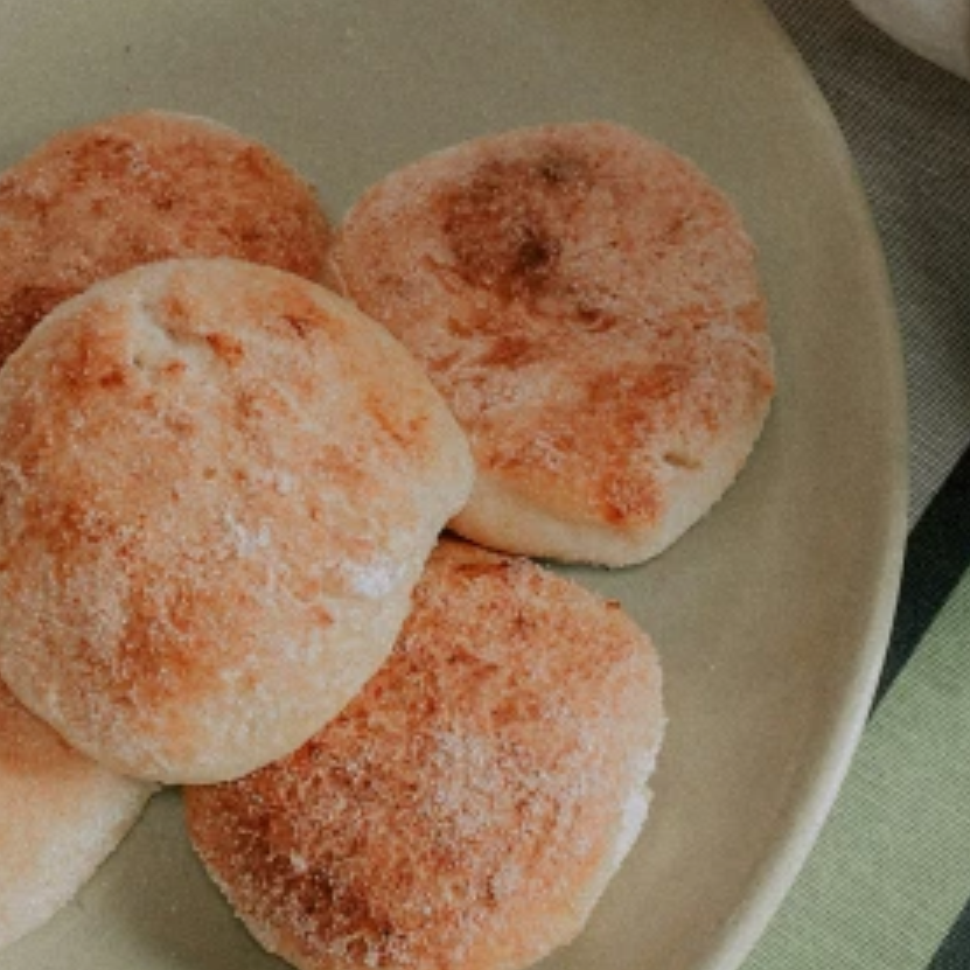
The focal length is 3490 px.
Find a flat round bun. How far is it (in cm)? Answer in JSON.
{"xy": [197, 516], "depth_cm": 46.6}
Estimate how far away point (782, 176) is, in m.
0.511
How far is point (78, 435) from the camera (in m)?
0.469
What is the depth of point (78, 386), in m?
0.471
